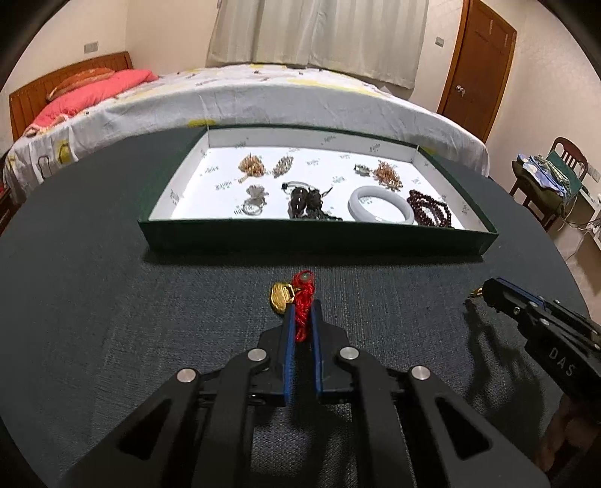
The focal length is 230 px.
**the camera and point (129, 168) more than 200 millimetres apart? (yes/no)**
yes

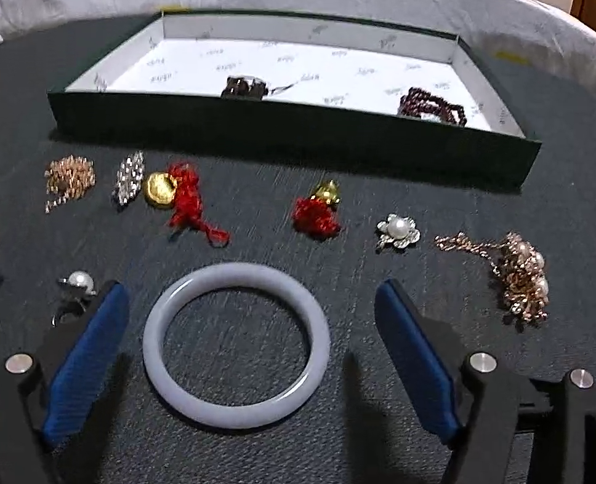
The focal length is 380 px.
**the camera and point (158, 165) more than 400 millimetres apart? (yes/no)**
no

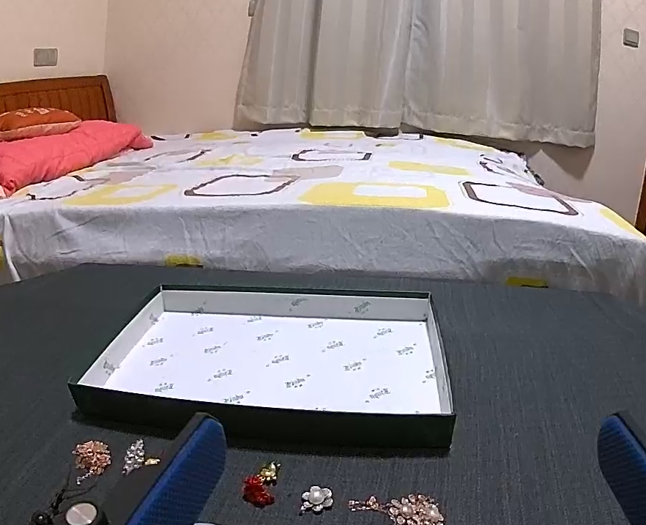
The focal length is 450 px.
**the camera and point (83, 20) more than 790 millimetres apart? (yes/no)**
yes

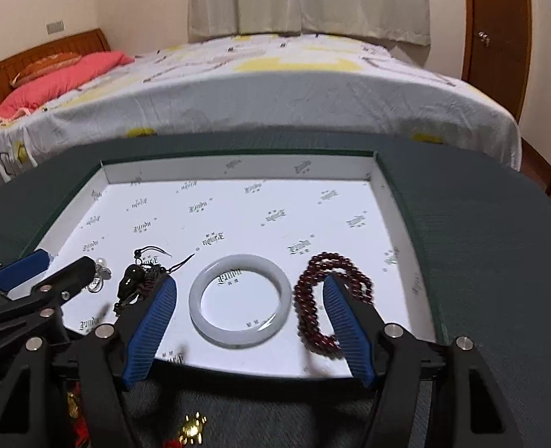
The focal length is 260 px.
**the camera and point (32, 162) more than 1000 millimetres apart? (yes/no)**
no

